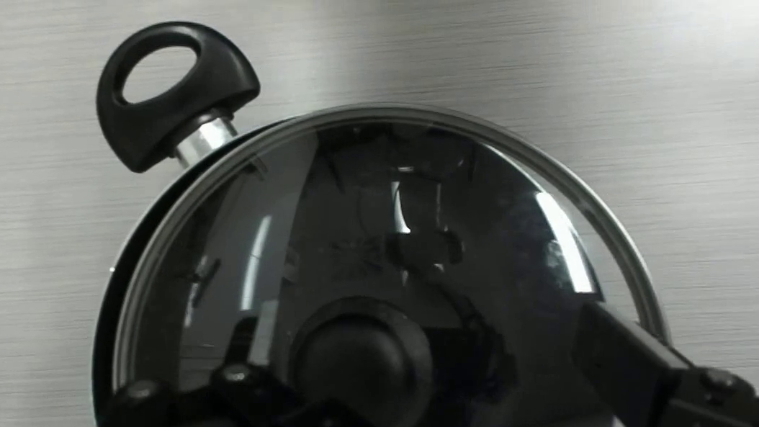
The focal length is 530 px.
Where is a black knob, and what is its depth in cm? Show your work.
Location: (145, 127)
Opposite edges: (101, 126), (233, 44)
Size in the image = √((233 - 101)² + (126 - 44)²) = 155 px
True size ≈ 7.9 cm
Depth = focal length × true size / size in the image = 530 × 7.9 / 155 = 27.0 cm
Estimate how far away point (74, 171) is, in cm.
38.3
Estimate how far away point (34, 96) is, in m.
0.392
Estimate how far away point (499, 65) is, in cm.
36.7
